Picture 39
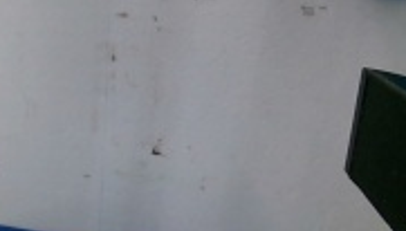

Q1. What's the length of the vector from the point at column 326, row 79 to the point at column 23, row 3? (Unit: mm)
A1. About 222 mm

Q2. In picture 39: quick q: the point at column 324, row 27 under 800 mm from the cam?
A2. Yes

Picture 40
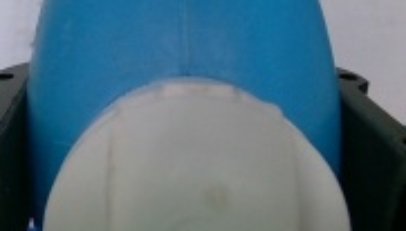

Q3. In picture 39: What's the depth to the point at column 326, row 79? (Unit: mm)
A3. About 344 mm

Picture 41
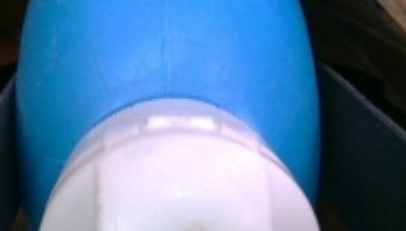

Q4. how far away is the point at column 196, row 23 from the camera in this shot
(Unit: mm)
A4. About 77 mm

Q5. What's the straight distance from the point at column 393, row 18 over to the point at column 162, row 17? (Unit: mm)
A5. About 36 mm

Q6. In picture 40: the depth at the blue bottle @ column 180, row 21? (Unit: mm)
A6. About 81 mm

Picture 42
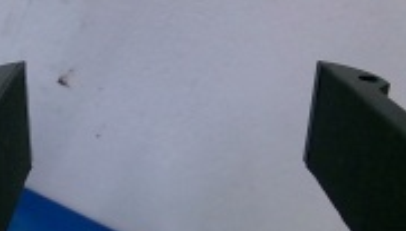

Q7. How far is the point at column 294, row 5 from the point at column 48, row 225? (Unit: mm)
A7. About 205 mm

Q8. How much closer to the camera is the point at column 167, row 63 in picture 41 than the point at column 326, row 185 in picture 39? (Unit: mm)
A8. 287 mm

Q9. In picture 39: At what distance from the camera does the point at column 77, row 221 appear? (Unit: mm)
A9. About 378 mm

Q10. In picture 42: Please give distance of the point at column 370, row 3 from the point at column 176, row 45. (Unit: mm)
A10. About 120 mm

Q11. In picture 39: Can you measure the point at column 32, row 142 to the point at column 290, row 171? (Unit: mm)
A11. About 193 mm

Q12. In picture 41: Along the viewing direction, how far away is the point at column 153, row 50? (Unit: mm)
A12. About 74 mm

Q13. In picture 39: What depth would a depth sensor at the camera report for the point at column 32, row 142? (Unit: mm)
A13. About 366 mm

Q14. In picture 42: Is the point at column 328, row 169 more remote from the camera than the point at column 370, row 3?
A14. No

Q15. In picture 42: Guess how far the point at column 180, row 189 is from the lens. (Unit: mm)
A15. About 332 mm

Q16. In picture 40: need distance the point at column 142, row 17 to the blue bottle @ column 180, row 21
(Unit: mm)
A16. About 7 mm

